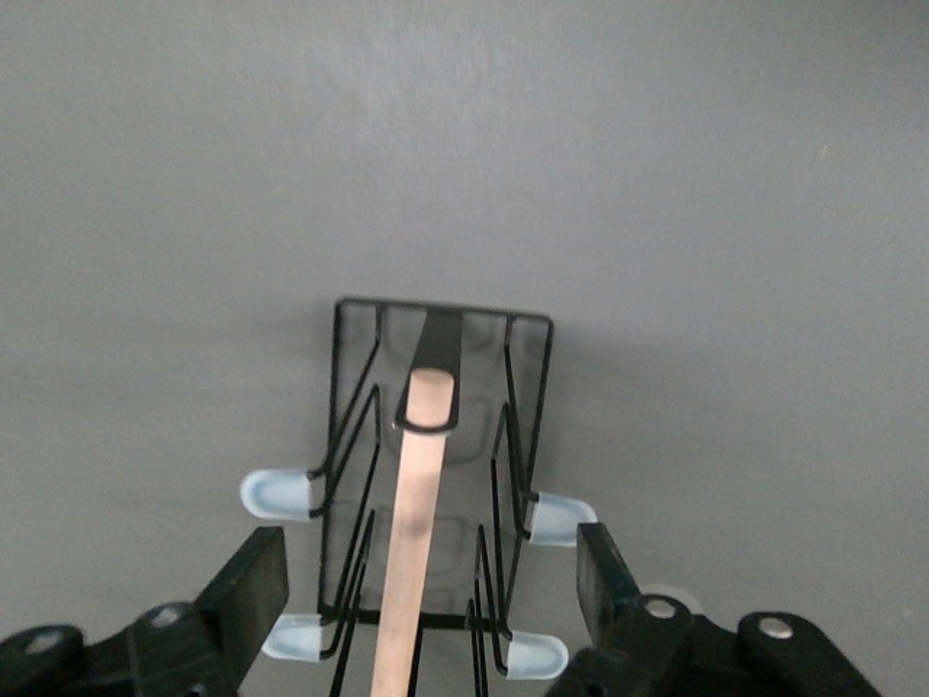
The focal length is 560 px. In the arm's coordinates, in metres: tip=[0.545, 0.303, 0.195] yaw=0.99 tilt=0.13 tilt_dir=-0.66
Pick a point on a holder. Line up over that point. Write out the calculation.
Holder: at (436, 363)
Spot straight below the gripper: (438, 529)
Offset right in the image ≈ 0.000 m
Offset up in the image ≈ 0.053 m
Image right, in the arm's axes = (cos(yaw), sin(yaw)) = (cos(0.99), sin(0.99)) = (0.549, 0.836)
Image up, in the arm's axes = (-sin(yaw), cos(yaw)) = (-0.836, 0.549)
Move = offset right × image right + offset up × image up = 0.000 × (0.549, 0.836) + 0.053 × (-0.836, 0.549) = (-0.044, 0.029) m
New position = tip + move = (0.545, 0.303) + (-0.044, 0.029) = (0.501, 0.332) m
Distance to move = √((-0.044)² + 0.029²) = 0.053 m
Lined up before moving (within 0.02 m)? 0.053 ≥ 0.02, so no
